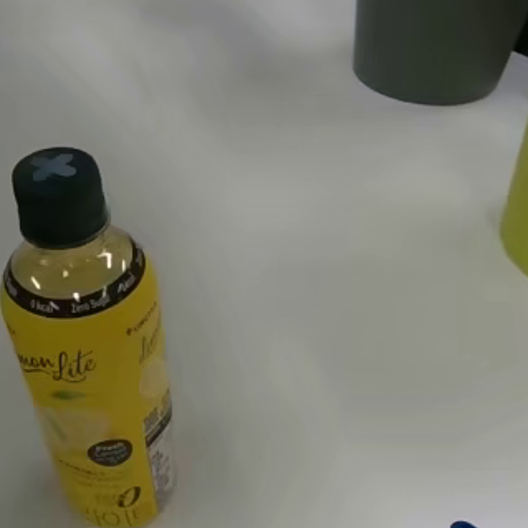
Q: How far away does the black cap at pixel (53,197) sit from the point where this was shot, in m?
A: about 0.213 m
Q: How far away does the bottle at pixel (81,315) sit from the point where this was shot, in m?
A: about 0.236 m
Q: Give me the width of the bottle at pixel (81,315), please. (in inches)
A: about 2.3 in
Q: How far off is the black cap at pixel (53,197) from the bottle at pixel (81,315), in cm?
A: about 4.4 cm
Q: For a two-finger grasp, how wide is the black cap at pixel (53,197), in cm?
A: about 2.8 cm
